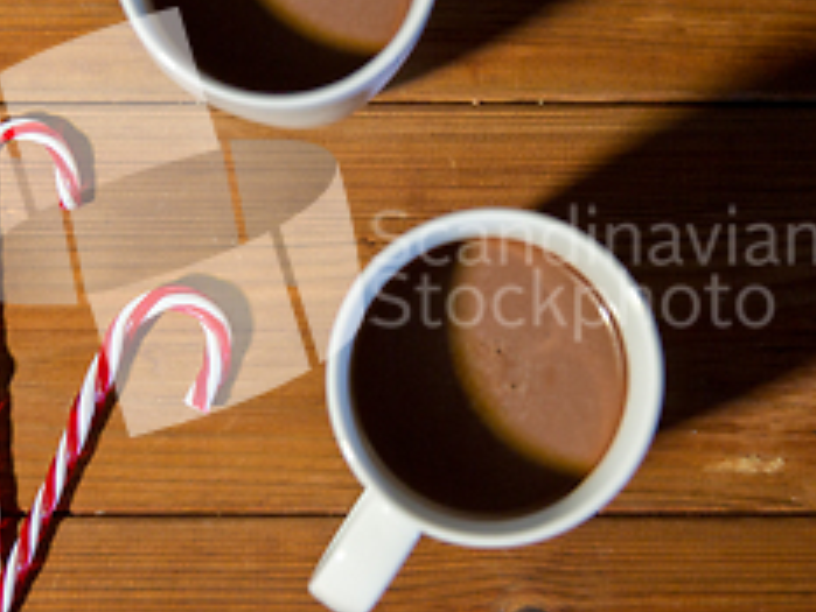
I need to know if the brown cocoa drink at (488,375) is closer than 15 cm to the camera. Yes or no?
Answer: no
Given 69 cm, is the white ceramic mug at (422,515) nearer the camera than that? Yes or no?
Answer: yes
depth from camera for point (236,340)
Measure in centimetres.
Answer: about 40.5 cm
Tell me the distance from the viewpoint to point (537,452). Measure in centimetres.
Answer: about 36.2 cm
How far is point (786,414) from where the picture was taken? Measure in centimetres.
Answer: about 40.7 cm
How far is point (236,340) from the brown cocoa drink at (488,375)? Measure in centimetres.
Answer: about 8.3 cm
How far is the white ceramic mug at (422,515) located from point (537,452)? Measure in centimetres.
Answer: about 3.7 cm
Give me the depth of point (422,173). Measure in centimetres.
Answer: about 40.6 cm
